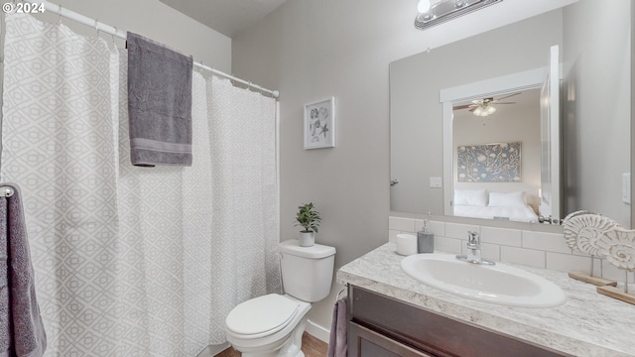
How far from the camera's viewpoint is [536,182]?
1083 mm

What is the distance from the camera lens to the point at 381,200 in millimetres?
1514

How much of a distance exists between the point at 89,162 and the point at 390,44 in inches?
64.9

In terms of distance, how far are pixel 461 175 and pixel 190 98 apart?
60.3 inches

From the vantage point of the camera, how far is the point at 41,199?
3.41 feet

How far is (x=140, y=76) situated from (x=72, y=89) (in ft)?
0.89

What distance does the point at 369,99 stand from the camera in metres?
1.55

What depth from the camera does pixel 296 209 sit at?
1976 millimetres

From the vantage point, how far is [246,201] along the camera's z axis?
1835 mm

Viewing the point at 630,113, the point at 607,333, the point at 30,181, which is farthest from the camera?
the point at 30,181

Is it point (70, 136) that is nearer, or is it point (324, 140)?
point (70, 136)

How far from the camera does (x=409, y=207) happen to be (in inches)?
55.0

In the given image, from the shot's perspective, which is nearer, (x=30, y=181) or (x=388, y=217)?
(x=30, y=181)

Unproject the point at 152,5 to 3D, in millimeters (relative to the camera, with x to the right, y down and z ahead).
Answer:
(-1249, -1309, 1909)

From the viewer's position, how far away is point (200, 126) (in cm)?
159

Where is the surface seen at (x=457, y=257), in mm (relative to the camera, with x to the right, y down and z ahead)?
(636, 357, 1144)

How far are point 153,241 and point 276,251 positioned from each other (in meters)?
0.91

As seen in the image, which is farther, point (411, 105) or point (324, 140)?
point (324, 140)

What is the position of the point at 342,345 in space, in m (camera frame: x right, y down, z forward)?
(0.10, 0.67, 1.01)

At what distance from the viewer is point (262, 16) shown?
2.17m

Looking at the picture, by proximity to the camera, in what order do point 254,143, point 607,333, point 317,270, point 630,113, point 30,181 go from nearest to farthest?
point 607,333 < point 630,113 < point 30,181 < point 317,270 < point 254,143

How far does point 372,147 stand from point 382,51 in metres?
0.57

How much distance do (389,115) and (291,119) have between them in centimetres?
84
